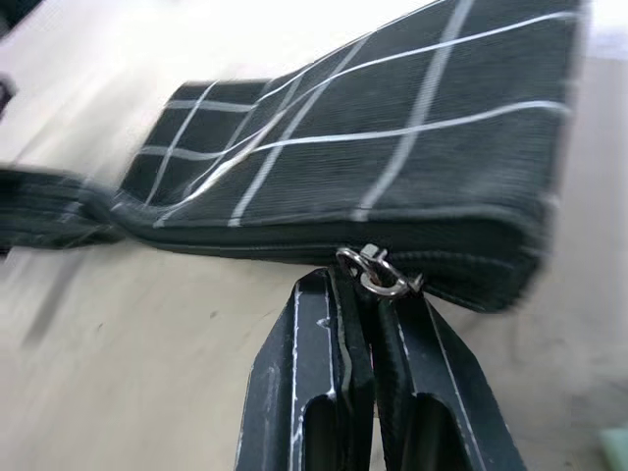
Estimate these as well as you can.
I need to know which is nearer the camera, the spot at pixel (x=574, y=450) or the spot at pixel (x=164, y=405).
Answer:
The spot at pixel (x=574, y=450).
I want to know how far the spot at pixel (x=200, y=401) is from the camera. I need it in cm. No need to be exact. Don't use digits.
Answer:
Thirteen centimetres.
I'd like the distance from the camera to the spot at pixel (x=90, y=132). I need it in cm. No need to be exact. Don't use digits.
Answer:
Twenty-six centimetres.
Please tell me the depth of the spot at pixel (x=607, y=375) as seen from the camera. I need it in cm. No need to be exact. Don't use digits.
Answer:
Nine centimetres.
